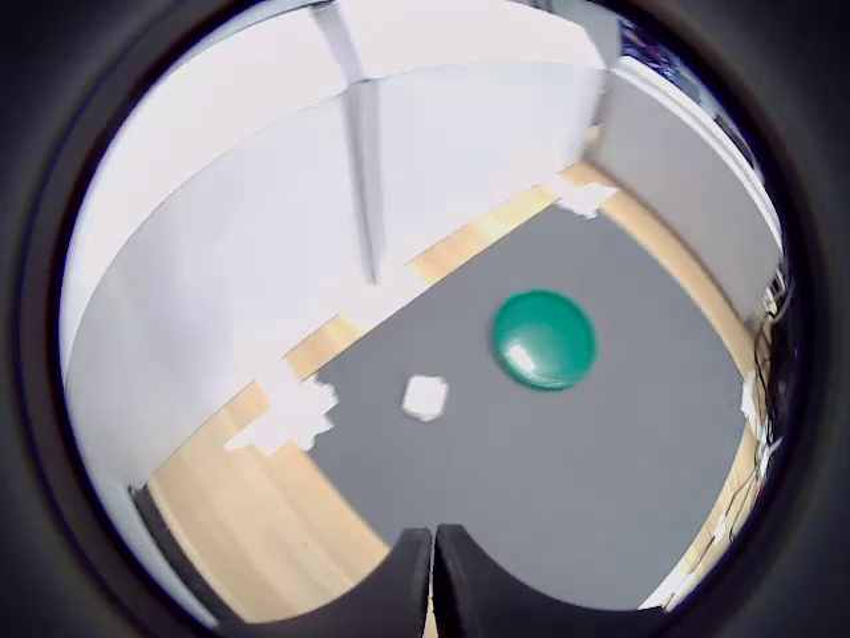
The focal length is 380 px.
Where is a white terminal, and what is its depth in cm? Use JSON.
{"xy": [425, 396], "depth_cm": 25.1}
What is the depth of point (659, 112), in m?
0.249
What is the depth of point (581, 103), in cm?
30.4
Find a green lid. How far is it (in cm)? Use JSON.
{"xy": [545, 340], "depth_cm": 28.1}
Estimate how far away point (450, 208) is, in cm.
30.4
